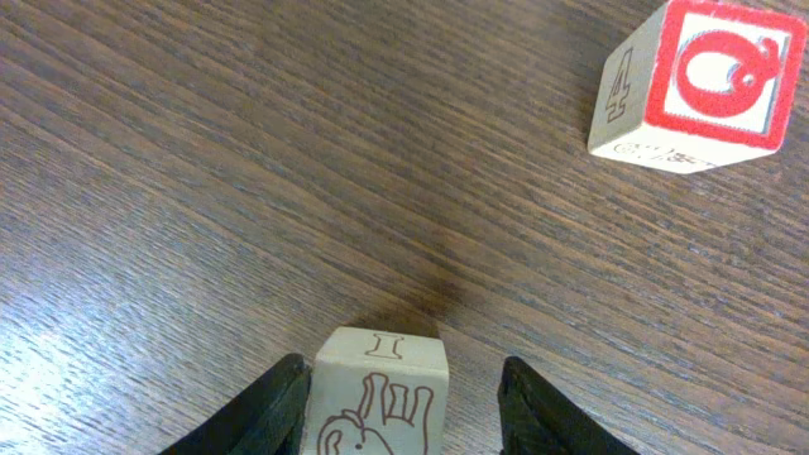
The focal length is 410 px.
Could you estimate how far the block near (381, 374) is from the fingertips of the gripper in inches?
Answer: 0.3
